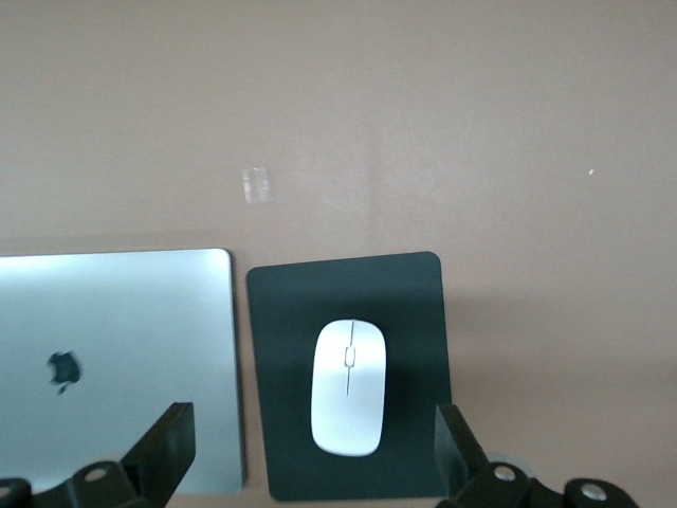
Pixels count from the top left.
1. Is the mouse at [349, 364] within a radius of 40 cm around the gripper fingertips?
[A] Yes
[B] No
[A] Yes
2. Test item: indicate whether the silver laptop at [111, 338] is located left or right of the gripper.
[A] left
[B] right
[A] left
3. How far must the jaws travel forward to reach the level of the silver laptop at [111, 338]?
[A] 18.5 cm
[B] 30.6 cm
[A] 18.5 cm
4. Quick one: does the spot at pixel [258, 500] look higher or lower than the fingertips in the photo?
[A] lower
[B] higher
[A] lower
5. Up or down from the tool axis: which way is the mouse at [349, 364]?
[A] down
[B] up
[A] down
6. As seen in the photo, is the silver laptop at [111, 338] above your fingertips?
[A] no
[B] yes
[B] yes
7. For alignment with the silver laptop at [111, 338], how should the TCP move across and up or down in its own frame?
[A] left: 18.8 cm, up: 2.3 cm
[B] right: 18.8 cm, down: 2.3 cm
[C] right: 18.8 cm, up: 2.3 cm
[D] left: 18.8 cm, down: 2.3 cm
[D] left: 18.8 cm, down: 2.3 cm
